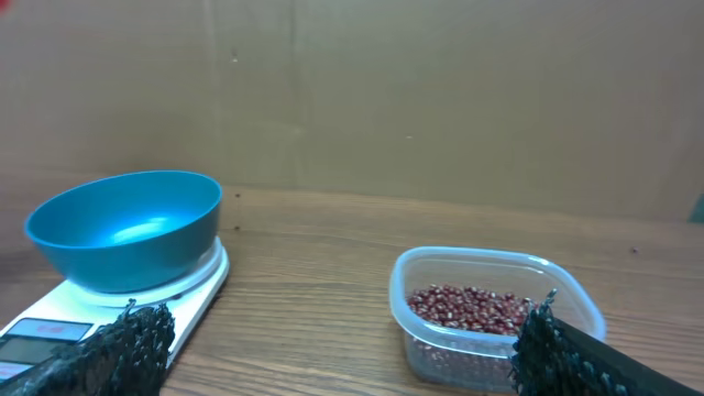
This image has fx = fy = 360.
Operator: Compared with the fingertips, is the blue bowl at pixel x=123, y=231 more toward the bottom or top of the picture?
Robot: Top.
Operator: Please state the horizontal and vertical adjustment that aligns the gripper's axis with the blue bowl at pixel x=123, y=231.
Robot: 260 millimetres to the left; 134 millimetres down.
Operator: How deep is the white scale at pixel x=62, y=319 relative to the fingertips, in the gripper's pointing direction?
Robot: 167 millimetres.
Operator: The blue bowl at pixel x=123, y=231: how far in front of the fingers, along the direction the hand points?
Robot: 279 millimetres.
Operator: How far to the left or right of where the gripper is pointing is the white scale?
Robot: 256 millimetres to the left.
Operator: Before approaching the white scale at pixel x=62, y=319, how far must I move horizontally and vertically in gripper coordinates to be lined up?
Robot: 256 millimetres to the left; 159 millimetres down.
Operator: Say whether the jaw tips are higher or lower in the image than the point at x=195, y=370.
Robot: Higher.
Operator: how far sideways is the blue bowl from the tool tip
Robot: 260 millimetres to the left.
